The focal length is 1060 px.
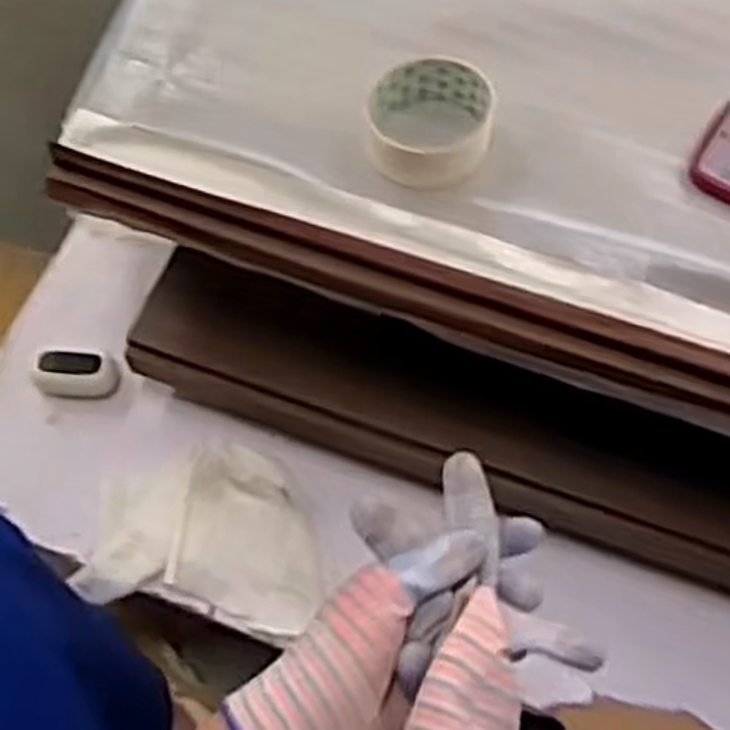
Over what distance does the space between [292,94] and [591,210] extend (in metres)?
0.222

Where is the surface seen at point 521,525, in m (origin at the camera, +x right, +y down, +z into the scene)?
(0.078, 0.079, 0.557)

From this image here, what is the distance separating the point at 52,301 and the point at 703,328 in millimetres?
575

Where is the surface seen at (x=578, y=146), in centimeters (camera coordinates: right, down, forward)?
(14.7, -15.2, 72.3)

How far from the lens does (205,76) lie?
74.1cm

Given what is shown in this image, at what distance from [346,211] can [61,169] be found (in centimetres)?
20.7

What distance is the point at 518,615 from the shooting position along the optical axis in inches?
20.22

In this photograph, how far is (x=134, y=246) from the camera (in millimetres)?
939

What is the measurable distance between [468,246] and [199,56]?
25.0 centimetres

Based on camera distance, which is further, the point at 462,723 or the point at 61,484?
the point at 61,484

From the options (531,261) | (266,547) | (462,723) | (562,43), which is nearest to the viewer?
(462,723)

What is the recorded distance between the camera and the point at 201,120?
2.388 ft

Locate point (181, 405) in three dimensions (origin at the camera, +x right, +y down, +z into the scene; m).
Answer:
(-0.160, 0.033, 0.923)

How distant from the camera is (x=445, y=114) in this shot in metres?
0.725

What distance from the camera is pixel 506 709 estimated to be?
503mm

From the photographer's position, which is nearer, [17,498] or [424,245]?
[424,245]

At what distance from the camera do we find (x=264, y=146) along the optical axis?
716 millimetres

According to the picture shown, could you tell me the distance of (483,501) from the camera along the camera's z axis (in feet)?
1.789

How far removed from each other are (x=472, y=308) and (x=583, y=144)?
14.1cm

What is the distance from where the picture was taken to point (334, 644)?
50.8 cm

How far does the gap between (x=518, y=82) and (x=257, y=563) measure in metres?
0.418

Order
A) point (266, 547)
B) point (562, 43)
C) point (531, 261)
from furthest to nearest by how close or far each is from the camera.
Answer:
point (266, 547) → point (562, 43) → point (531, 261)

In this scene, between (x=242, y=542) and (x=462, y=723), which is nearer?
(x=462, y=723)
